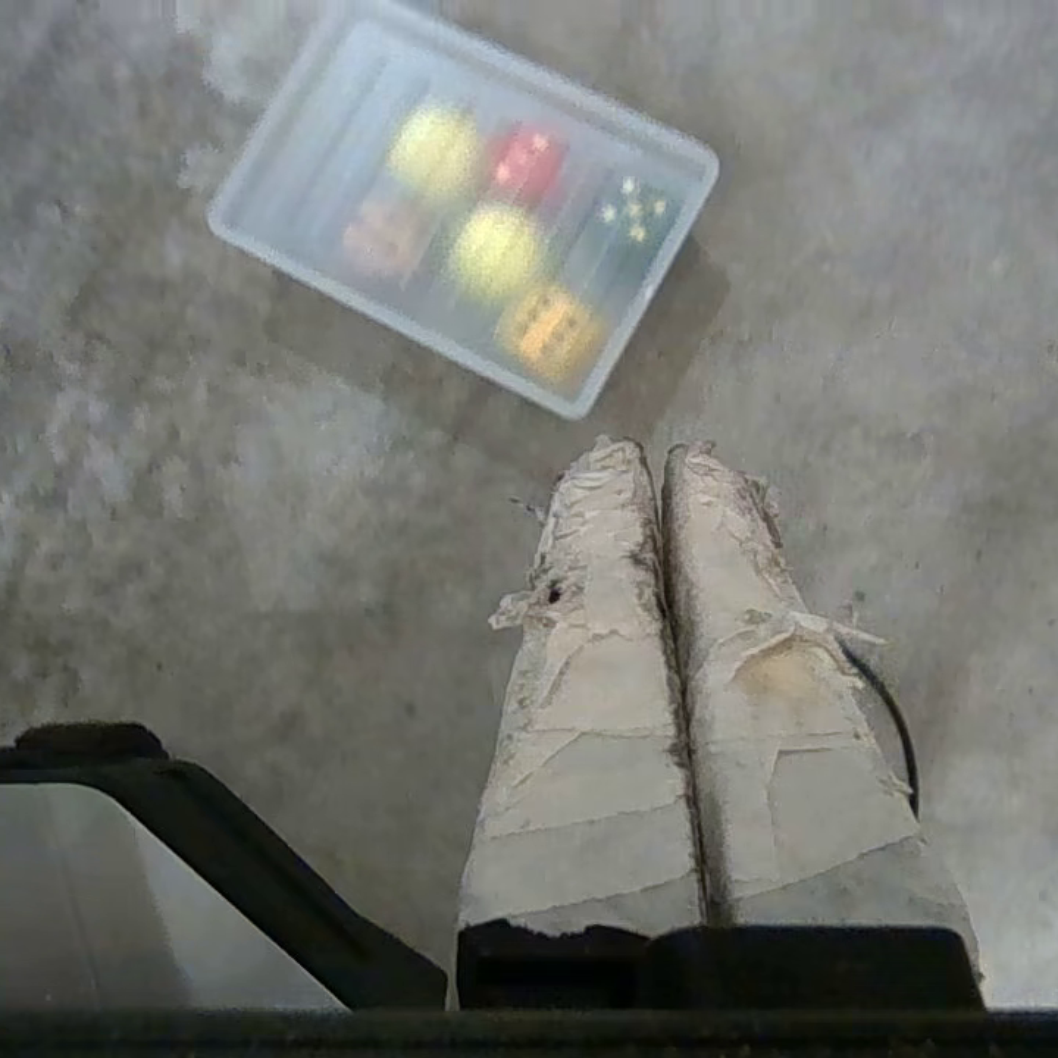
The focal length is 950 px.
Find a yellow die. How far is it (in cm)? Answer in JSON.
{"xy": [547, 325], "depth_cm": 56.7}
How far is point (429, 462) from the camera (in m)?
0.617
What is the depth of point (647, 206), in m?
0.560
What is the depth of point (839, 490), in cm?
59.7
